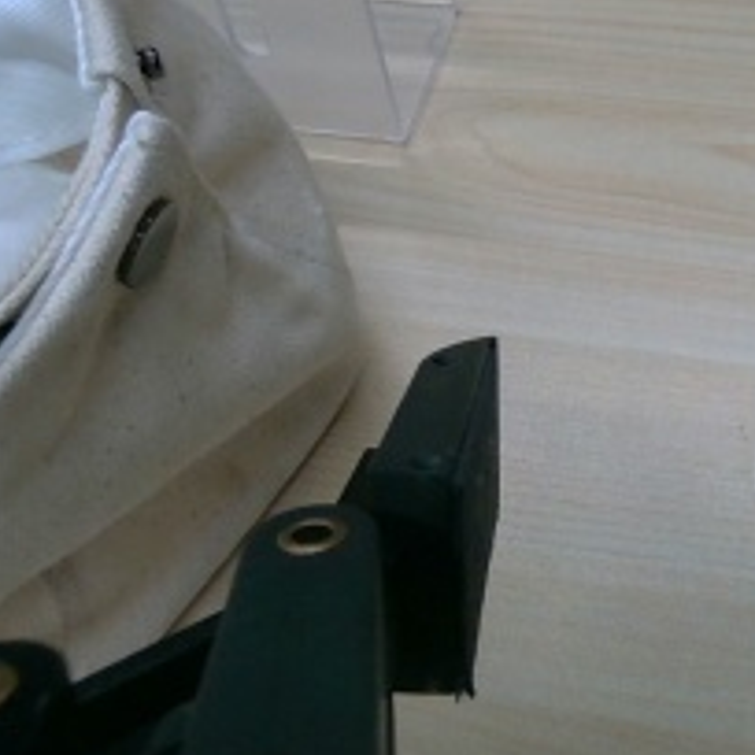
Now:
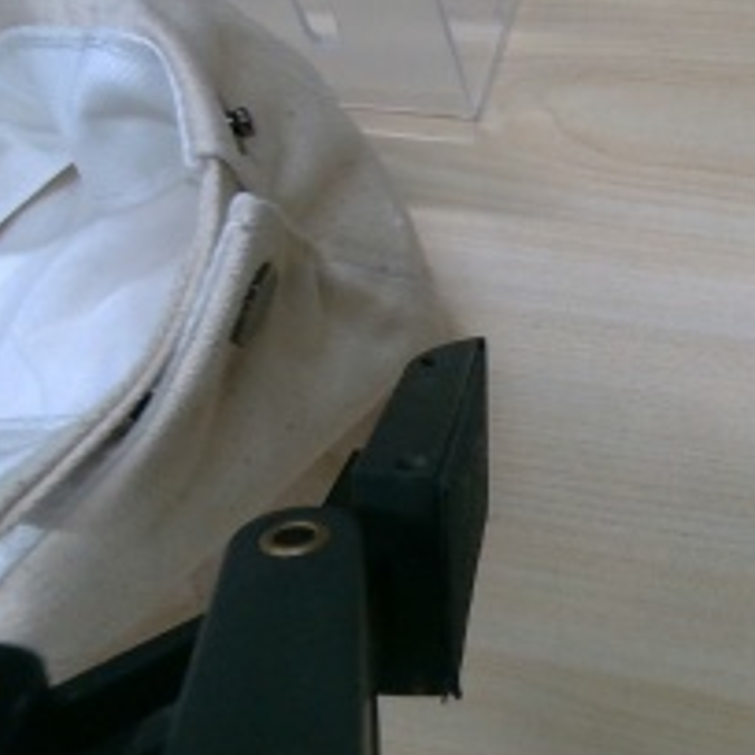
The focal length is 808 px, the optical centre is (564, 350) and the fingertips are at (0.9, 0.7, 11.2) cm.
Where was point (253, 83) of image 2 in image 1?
[166, 38]
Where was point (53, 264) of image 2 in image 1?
out of view
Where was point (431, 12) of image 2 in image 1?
[365, 38]
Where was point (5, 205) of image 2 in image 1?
out of view
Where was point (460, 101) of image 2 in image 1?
[390, 125]
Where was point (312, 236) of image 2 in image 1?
[223, 201]
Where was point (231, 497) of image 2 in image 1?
[107, 469]
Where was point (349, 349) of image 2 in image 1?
[257, 327]
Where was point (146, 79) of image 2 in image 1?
[44, 8]
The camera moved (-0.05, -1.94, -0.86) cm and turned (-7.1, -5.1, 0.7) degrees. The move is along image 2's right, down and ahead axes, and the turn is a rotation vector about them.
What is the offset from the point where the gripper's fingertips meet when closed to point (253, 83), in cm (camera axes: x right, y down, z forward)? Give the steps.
Match in image 1: (166, 38)
Lens distortion: small
Corrected for the turn = (166, 38) rotated by (7.1, 5.1, -0.7) degrees = (228, -63)
Shift in y = -63 - 83 = -146 px
Pixels from centre = -63 - 350 = -413 px
Depth = (focal length × move down - pixels from centre × move ahead) / shift = (808 × (-1.94) - (-413) × (-0.86)) / (-146) = (-1567.52 - 355.18) / (-146) = -1922.7 / (-146) = 13.2 cm
Right of the camera = (x - centre x) × depth / focal length = (253 - 564) × 13.2 / 808 = -5.1 cm
Down from the camera = (y - centre y) × depth / focal length = (83 - 350) × 13.2 / 808 = -4.4 cm
From the fingertips = (right, down, depth) - fingertips = (-5.1, -4.4, 13.2) - (0.9, 0.7, 11.2) = (-6.0, -5.1, 2.0) cm
Between the fingers? no
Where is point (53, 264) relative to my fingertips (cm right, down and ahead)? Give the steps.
Match in image 1: out of view, so can't triangulate
Depth ≈ 21.4 cm
Right of the camera ≈ -13.7 cm
Down from the camera ≈ -2.3 cm
From the fingertips = (right, down, depth) - fingertips = (-13.7, -2.3, 21.4) - (0.9, 0.7, 11.2) = (-14.6, -3.0, 10.2) cm
Between the fingers? no
